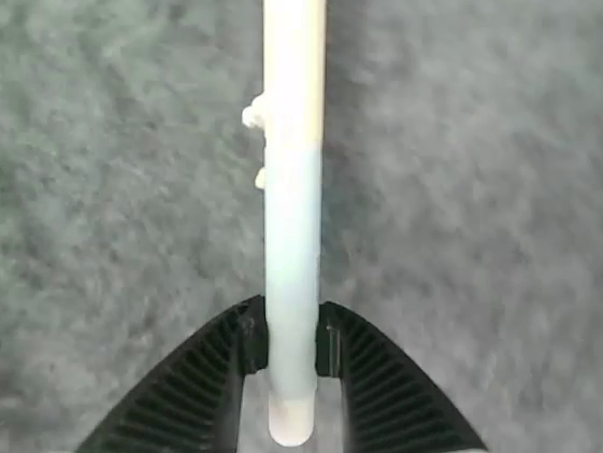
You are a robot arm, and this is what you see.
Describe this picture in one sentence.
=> A pale, rod-shaped object with small bumps on its left side stands out against a blurry grey surface, with the two black ridged fingers of a gripper on either side of its lower part.
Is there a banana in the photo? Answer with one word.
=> No
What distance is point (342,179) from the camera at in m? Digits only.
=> 0.124
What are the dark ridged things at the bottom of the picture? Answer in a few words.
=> Black gripper fingers
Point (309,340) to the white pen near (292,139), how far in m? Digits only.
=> 0.050
